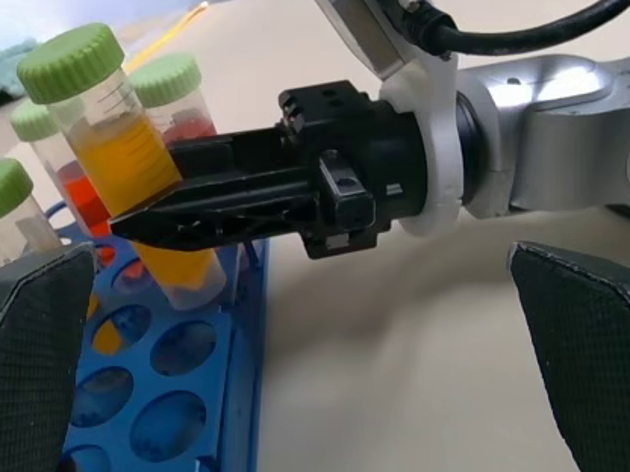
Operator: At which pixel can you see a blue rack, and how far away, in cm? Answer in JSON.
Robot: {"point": [162, 453], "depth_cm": 19.6}
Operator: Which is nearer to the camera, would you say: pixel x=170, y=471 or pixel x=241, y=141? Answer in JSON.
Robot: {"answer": "pixel x=170, y=471"}
